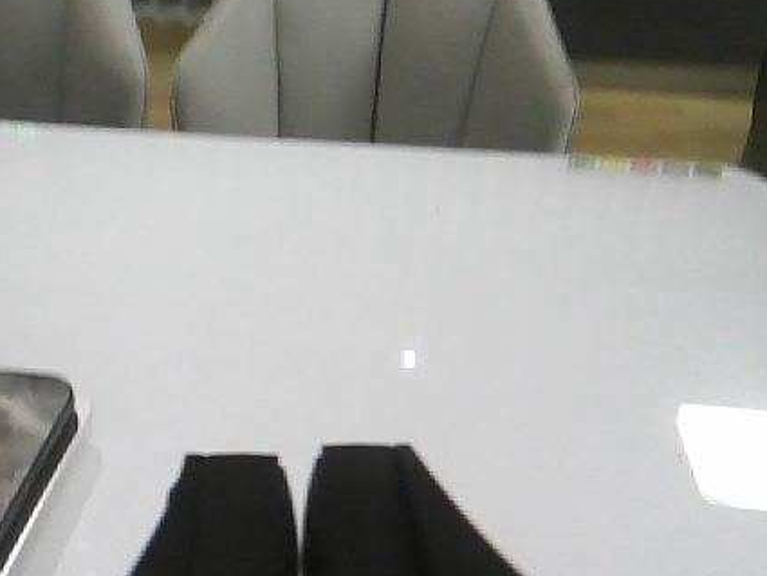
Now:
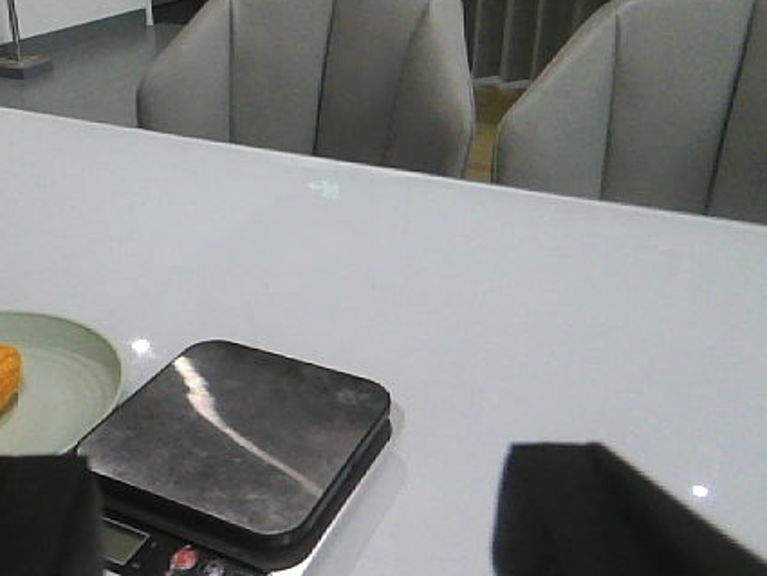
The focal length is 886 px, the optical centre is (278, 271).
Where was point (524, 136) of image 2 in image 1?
[198, 79]
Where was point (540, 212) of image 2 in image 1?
[218, 159]
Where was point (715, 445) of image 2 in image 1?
[389, 371]
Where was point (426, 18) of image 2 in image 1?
out of view
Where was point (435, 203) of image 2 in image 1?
[113, 160]
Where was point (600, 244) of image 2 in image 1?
[276, 186]
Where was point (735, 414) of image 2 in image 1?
[404, 337]
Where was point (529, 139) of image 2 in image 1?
[203, 82]
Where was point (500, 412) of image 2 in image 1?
[193, 377]
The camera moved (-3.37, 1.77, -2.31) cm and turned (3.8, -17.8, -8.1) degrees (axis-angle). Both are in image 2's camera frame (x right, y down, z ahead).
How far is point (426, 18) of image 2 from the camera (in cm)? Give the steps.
In image 1: out of view, so can't triangulate
Estimated depth ≈ 117.9 cm
